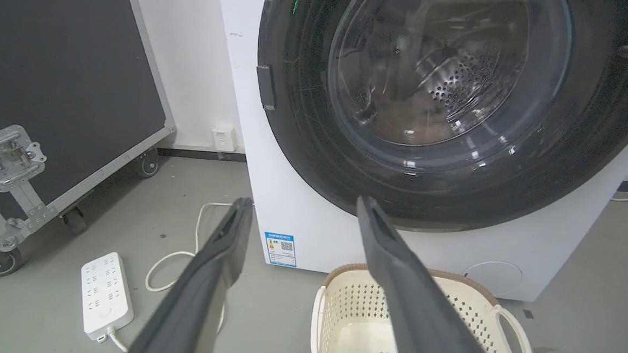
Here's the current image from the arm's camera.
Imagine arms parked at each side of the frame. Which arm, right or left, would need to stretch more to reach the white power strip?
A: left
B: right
B
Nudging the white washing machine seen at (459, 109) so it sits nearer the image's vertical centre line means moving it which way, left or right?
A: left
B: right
A
